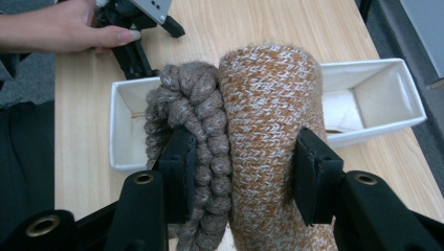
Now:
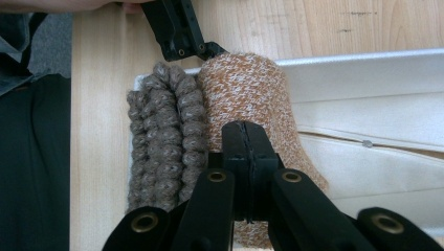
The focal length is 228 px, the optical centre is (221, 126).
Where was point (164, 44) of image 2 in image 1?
[126, 70]
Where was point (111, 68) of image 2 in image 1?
[86, 89]
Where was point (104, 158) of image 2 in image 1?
[81, 150]
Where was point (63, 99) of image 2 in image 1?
[38, 119]
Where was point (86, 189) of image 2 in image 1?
[68, 174]
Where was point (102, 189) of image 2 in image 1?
[80, 173]
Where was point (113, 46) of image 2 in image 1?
[87, 74]
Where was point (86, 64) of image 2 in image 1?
[66, 87]
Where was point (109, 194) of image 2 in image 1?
[86, 175]
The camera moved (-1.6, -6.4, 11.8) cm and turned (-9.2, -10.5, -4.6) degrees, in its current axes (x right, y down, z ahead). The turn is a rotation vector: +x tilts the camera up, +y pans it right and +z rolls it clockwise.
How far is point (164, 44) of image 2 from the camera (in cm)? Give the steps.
Same point in image 1: (126, 70)
Lens distortion: small
Corrected for the turn = (126, 70) rotated by (9.2, 10.5, 4.6) degrees = (174, 28)
Shift in y = 28 − 44 = -16 px
Pixels from centre = 28 − 126 = -98 px
Depth = (focal length × move down − pixels from centre × move ahead) / shift = (228 × (-6.4) − (-98) × 11.8) / (-16) = (-1459.2 − (-1156.4)) / (-16) = -302.8 / (-16) = 18.9 cm
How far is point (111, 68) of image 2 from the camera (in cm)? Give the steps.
Same point in image 1: (86, 89)
Lens distortion: small
Corrected for the turn = (86, 89) rotated by (9.2, 10.5, 4.6) degrees = (138, 46)
Shift in x = 138 − 111 = 27 px
Pixels from centre = 138 − 221 = -83 px
Depth = (focal length × move right − pixels from centre × move ahead) / shift = (228 × (-1.6) − (-83) × 11.8) / 27 = (-364.8 − (-979.4)) / 27 = 614.6 / 27 = 22.8 cm
